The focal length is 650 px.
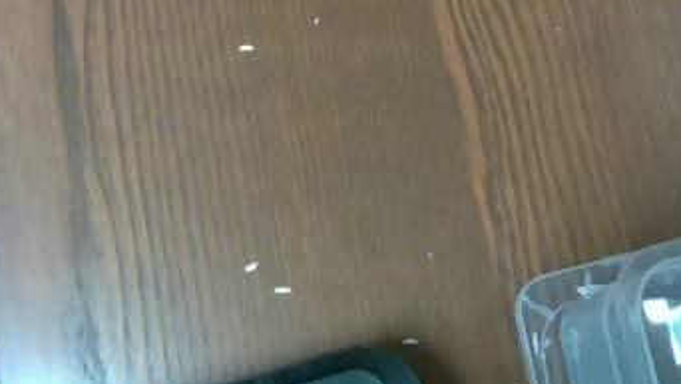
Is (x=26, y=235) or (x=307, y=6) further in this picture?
(x=307, y=6)

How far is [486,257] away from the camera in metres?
0.327

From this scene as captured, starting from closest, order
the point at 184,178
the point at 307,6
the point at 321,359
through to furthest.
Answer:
the point at 321,359 < the point at 184,178 < the point at 307,6

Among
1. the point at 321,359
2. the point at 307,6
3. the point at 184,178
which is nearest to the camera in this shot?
the point at 321,359

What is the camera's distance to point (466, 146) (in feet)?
1.127

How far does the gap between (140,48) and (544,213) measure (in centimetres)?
22.3

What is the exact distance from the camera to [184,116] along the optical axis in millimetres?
337

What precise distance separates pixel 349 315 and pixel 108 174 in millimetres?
132

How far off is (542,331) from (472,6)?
18.5cm

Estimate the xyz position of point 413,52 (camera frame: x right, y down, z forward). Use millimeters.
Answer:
(40, -75, 356)

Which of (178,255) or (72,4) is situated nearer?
(178,255)

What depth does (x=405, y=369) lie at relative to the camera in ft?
0.999

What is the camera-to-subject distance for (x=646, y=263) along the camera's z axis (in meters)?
0.228

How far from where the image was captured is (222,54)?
34.8 centimetres

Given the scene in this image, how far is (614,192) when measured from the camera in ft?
1.122

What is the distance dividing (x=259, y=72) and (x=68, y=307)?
0.145 meters

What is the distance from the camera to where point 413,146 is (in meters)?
0.341

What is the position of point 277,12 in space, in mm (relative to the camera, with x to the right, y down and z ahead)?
(-31, -94, 357)

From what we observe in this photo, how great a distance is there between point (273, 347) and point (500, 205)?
13.6 cm

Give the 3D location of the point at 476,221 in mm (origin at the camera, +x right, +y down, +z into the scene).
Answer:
(71, 15, 332)

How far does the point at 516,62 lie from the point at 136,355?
0.811ft

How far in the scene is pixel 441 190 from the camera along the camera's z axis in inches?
13.22

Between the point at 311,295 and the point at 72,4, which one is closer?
the point at 311,295
